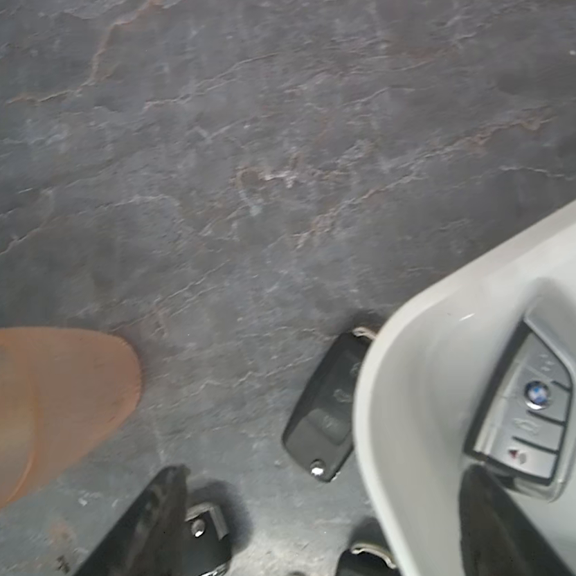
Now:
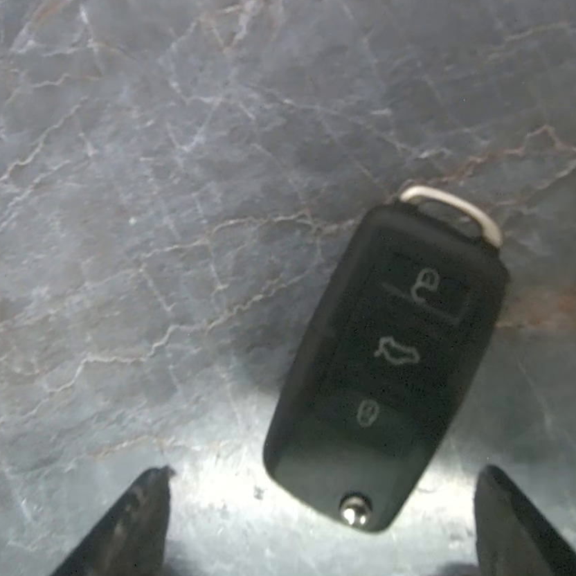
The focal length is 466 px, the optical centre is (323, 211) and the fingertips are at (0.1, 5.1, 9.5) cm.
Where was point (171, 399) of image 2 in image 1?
[243, 408]
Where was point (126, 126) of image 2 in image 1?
[244, 276]
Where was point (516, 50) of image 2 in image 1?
[411, 275]
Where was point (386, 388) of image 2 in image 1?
[336, 411]
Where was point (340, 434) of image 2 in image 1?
[315, 430]
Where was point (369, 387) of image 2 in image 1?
[328, 410]
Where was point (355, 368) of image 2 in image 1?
[323, 402]
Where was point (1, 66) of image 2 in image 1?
[194, 239]
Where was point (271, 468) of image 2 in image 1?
[285, 443]
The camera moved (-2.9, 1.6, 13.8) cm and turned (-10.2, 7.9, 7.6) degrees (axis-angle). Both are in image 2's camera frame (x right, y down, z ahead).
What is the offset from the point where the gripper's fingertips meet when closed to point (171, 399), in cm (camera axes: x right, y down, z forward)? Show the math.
Match in image 1: (243, 408)
Lens distortion: small, but non-square pixels can throw off triangulation
Depth by eye: about 12.2 cm
Right of the camera: about -4.0 cm
Down from the camera: about 4.6 cm
From the fingertips = (right, down, depth) - fingertips = (-4.0, 4.6, 12.2) - (0.1, 5.1, 9.5) = (-4.1, -0.5, 2.7) cm
Would closing now pinch that exact spot? no
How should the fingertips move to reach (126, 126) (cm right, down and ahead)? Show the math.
Match in image 1: (244, 276)
Lens distortion: small, but non-square pixels can throw off triangulation
Depth by eye: about 11.7 cm
Right of the camera = (x - centre x) * depth / focal length = (126 - 323) * 11.7 / 466 = -4.9 cm
Down from the camera = (y - centre y) * depth / focal length = (126 - 211) * 11.7 / 466 = -2.1 cm
From the fingertips = (right, down, depth) - fingertips = (-4.9, -2.1, 11.7) - (0.1, 5.1, 9.5) = (-5.0, -7.2, 2.2) cm
Would closing now pinch that exact spot? no
